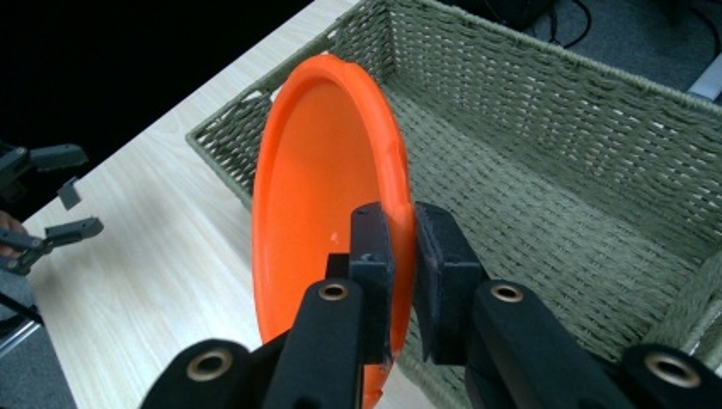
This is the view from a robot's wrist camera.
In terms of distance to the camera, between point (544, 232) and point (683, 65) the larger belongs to point (683, 65).
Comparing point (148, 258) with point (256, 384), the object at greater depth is point (148, 258).
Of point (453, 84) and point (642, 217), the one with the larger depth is point (453, 84).
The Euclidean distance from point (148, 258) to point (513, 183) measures 16 inches.
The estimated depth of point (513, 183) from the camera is 15 inches.
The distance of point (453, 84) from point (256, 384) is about 16 inches.
